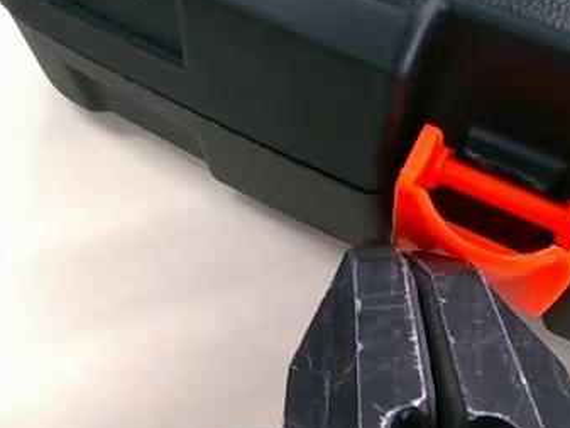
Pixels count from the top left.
Input: what is distance of the small orange latch at [499, 214] to the camera
(in inches) Use a full sentence.
Output: By my estimate, the small orange latch at [499, 214] is 3.6 in from the camera.
Input: So how far is the point at [161, 232] from the small orange latch at [499, 214]? (in inches) Use a full sentence.
Output: The point at [161, 232] and the small orange latch at [499, 214] sit about 3.0 in from each other.
Input: The point at [503, 356] to the point at [132, 49], how far? (in inches) Use a full sentence.
Output: Taking depth into account, the point at [503, 356] and the point at [132, 49] are 3.4 in apart.
Input: checking depth order, the point at [503, 356] or the point at [132, 49] nearer the camera? Use a full sentence.
Output: In the depth comparison of the point at [503, 356] and the point at [132, 49], the closer one is the point at [503, 356].
Input: Where along the depth axis is the point at [161, 232], counting from the camera? (in inches) Use a full sentence.
Output: In this image, the depth of the point at [161, 232] is roughly 5.6 in.
